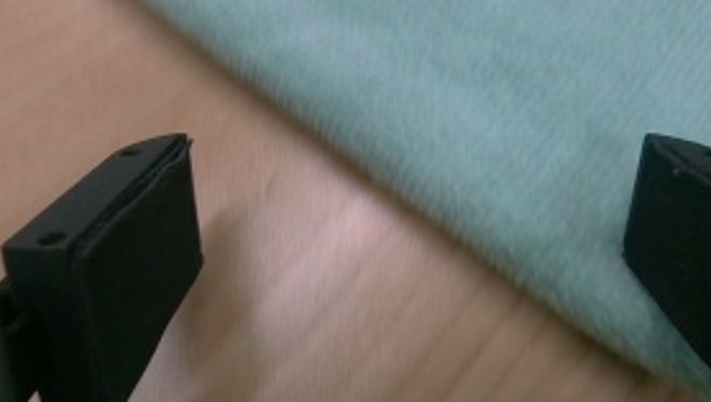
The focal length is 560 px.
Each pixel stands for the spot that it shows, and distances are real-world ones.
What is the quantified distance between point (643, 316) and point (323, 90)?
0.242 ft

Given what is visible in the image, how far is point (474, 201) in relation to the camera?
0.108m

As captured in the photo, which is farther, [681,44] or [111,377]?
[681,44]

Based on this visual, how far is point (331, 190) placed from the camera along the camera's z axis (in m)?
0.113

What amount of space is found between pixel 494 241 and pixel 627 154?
29 mm

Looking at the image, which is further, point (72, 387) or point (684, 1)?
point (684, 1)

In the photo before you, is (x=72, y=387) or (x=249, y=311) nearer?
(x=72, y=387)

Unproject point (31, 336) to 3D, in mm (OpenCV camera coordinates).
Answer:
(-38, 16, 68)

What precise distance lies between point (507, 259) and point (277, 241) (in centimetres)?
4.4

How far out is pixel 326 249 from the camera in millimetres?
109

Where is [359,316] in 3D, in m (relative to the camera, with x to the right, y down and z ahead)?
(0.001, 0.021, 0.105)

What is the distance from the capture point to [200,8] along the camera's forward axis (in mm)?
125

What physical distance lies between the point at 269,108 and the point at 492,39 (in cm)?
4.9

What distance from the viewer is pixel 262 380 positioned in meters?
0.101

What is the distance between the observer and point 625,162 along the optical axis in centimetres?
10.0

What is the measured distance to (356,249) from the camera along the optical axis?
0.109 meters

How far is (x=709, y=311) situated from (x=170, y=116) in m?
0.105

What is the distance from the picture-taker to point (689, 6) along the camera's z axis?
0.377 ft

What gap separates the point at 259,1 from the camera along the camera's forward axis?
0.409 feet

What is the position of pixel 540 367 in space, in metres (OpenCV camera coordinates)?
(0.034, 0.030, 0.100)
